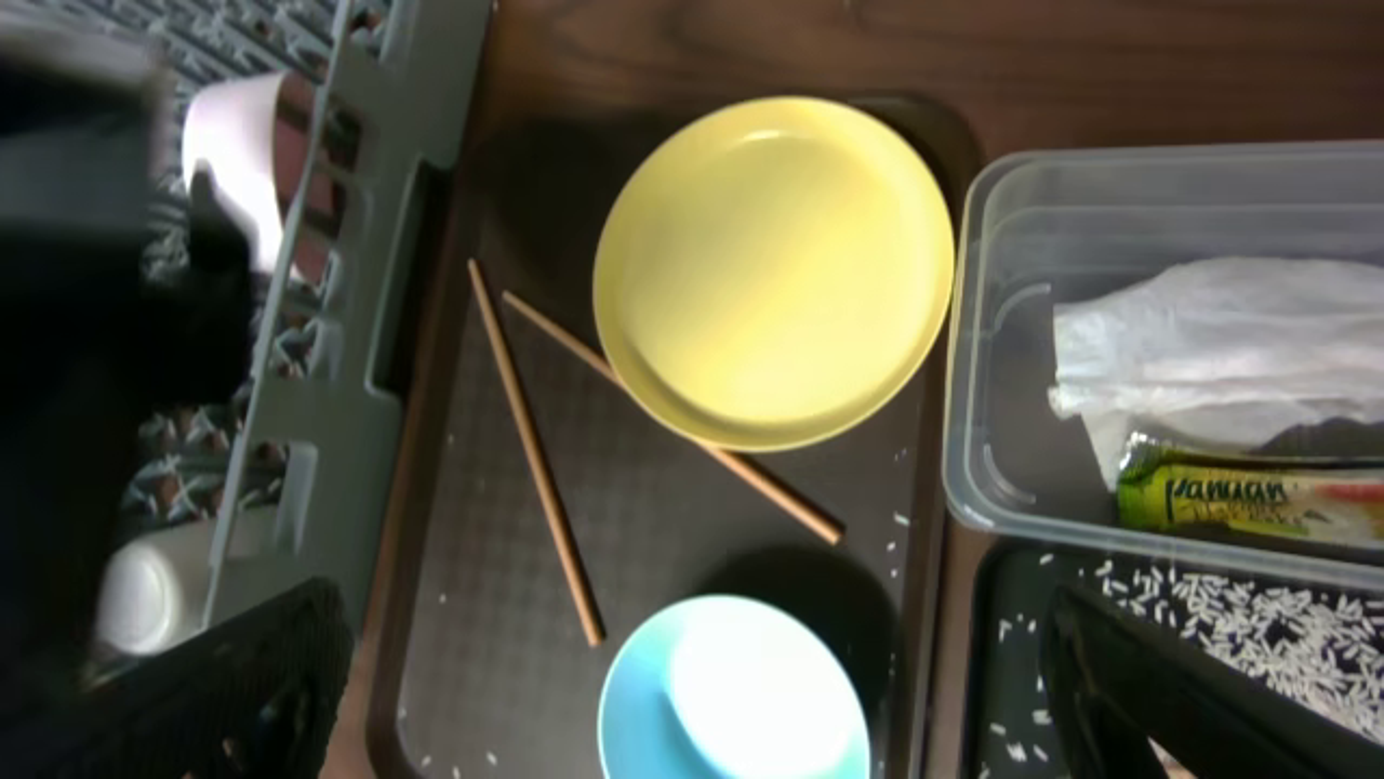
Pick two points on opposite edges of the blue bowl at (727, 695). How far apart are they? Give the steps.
Actual size ≈ 11.2 cm
Edge pixels: (604, 687), (850, 687)
Size in the image = 850 - 604 = 246 px
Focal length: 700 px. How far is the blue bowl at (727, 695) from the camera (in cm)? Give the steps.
Depth = focal length * actual size / size in the image = 700 * 11.2 / 246 = 31.9 cm
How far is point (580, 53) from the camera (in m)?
0.443
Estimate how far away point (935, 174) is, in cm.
35.4
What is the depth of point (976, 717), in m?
0.306
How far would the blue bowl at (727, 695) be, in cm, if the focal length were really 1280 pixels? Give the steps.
Depth = focal length * actual size / size in the image = 1280 * 11.2 / 246 = 58.3 cm
